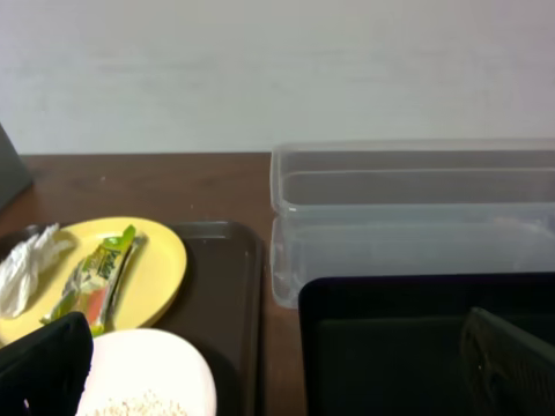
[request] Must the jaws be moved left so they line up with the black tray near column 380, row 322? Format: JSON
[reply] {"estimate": false}
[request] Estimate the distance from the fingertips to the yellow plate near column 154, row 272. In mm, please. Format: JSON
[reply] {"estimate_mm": 298}
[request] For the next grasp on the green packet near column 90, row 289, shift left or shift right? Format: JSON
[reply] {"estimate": "left"}
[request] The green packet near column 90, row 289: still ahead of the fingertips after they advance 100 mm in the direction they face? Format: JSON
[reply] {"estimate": true}
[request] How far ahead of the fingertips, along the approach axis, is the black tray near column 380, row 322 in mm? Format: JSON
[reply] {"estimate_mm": 175}
